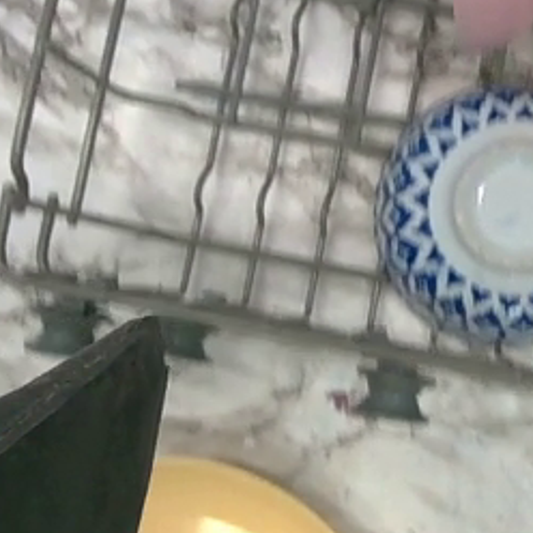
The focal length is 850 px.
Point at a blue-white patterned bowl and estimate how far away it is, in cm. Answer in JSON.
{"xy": [506, 205], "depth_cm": 32.3}
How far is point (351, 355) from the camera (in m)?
0.39
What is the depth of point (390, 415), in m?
0.39
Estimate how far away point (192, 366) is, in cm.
39.4
